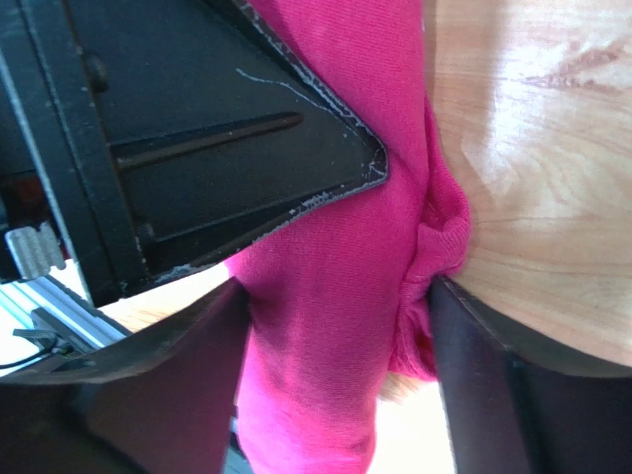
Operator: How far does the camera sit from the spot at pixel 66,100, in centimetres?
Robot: 6.6
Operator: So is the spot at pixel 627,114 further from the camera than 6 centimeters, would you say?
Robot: yes
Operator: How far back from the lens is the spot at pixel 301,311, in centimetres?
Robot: 13.6
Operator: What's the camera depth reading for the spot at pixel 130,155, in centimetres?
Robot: 8.1
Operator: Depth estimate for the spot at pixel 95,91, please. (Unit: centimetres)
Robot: 7.9
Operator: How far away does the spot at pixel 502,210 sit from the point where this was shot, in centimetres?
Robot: 13.0
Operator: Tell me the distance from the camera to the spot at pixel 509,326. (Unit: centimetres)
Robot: 9.2
